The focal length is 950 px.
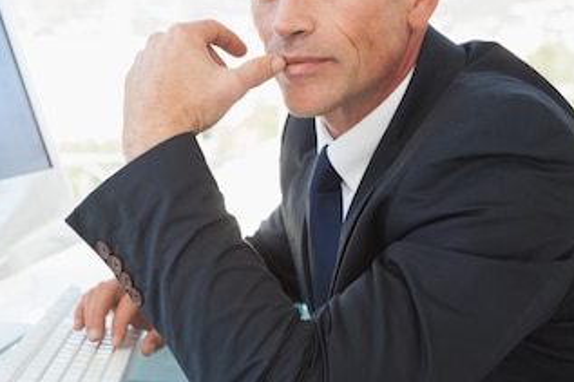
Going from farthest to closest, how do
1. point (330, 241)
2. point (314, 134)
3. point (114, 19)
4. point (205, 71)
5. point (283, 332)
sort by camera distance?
1. point (114, 19)
2. point (314, 134)
3. point (330, 241)
4. point (205, 71)
5. point (283, 332)

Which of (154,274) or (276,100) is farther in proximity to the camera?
(276,100)

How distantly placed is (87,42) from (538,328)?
4.48 m

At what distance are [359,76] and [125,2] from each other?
164 inches

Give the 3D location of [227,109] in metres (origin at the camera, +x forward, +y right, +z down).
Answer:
(1.03, -0.06, -0.09)

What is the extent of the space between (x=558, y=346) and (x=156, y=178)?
0.48 metres

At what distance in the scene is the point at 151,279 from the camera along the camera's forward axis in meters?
0.91

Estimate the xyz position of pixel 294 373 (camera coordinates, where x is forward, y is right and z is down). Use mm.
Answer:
(856, 5, 161)

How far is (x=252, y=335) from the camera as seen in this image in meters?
0.86

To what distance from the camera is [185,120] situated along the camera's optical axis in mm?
977

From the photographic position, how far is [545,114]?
38.3 inches

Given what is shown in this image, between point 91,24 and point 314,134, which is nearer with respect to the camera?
point 314,134

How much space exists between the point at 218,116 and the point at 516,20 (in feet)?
14.3

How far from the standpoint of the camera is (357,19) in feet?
3.72

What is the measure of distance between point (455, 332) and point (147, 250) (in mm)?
292

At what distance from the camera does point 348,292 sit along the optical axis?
916 mm

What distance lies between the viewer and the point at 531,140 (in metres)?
0.96

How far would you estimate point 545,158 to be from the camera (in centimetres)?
95

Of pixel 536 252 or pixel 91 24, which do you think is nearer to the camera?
pixel 536 252

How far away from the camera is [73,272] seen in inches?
77.6

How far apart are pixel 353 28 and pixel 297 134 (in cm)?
40

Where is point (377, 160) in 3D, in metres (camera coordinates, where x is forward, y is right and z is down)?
(1.08, 0.10, -0.03)

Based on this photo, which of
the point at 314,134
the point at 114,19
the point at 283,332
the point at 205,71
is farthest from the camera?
the point at 114,19
